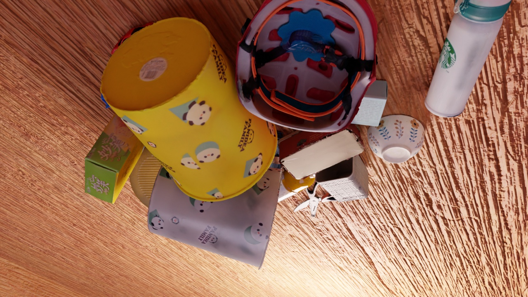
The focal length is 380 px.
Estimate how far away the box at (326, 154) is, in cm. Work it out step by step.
Edges: (280, 162), (359, 132)
Real span ≈ 17.7 cm
Span in the image = sqrt((359 - 280)^2 + (162 - 132)^2) = 85 px
Depth = focal length * real span / span in the image = 380 * 17.7 / 85 = 79.1 cm
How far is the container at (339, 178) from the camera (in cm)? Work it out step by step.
Edges: (319, 185), (366, 166)
Real span ≈ 11.5 cm
Span in the image = sqrt((366 - 319)^2 + (185 - 166)^2) = 51 px
Depth = focal length * real span / span in the image = 380 * 11.5 / 51 = 85.7 cm
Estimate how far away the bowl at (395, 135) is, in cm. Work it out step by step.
Edges: (367, 138), (424, 138)
Real span ≈ 11.7 cm
Span in the image = 424 - 367 = 57 px
Depth = focal length * real span / span in the image = 380 * 11.7 / 57 = 78.0 cm
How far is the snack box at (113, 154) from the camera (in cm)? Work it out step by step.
Edges: (126, 125), (88, 193)
Real span ≈ 17.1 cm
Span in the image = sqrt((126 - 88)^2 + (193 - 125)^2) = 78 px
Depth = focal length * real span / span in the image = 380 * 17.1 / 78 = 83.3 cm
